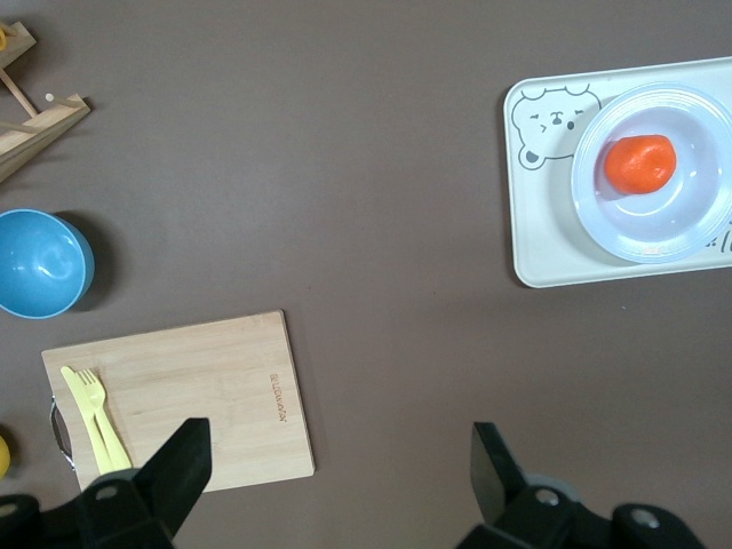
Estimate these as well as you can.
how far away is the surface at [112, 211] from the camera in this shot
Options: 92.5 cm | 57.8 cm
57.8 cm
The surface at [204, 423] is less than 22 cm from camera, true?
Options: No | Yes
Yes
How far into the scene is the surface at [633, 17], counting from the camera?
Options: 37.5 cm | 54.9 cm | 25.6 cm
54.9 cm
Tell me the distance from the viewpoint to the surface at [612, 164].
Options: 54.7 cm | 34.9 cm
54.7 cm
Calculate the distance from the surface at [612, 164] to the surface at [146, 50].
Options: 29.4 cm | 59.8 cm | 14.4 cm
59.8 cm
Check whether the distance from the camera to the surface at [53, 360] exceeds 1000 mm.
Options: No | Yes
No
